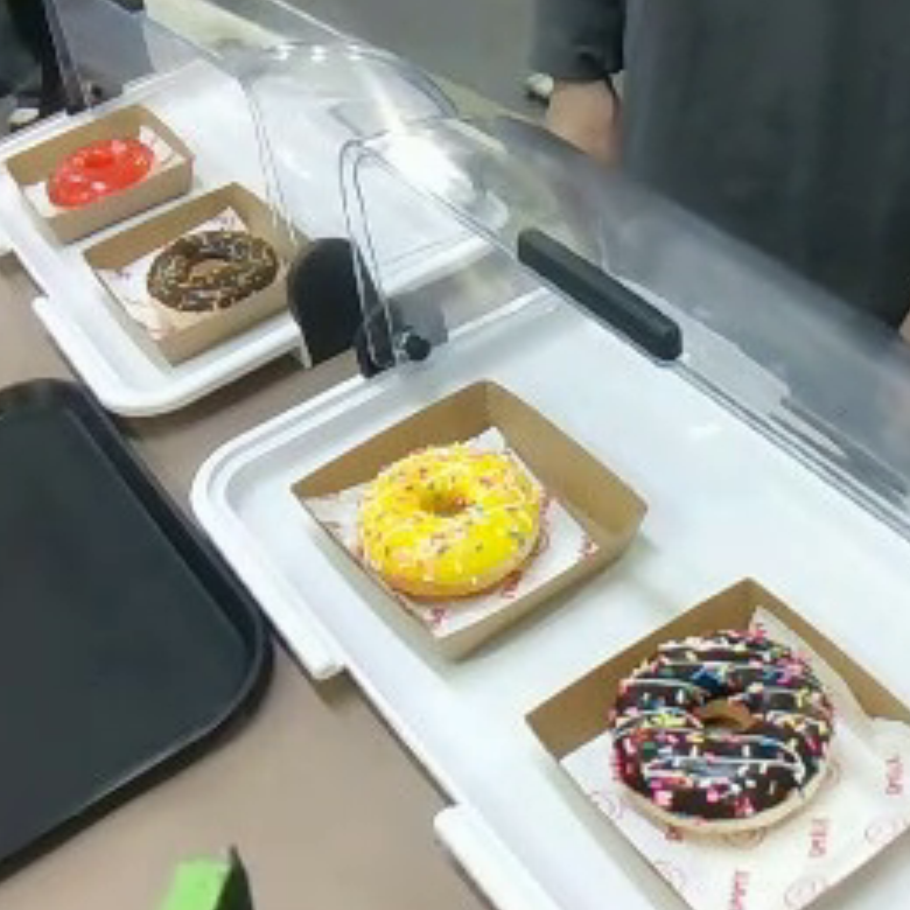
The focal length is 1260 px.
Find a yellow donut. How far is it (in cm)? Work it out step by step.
Pixel: (449, 516)
Edges: (362, 521), (544, 521)
Size in pixels = 544 − 362 = 182 px
Actual size ≈ 9.0 cm
Depth = focal length × actual size ÷ size in pixels = 1260 × 9.0 ÷ 182 = 62.3 cm
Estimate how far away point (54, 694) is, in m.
0.606
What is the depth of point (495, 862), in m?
0.489
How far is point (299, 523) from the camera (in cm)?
66.0
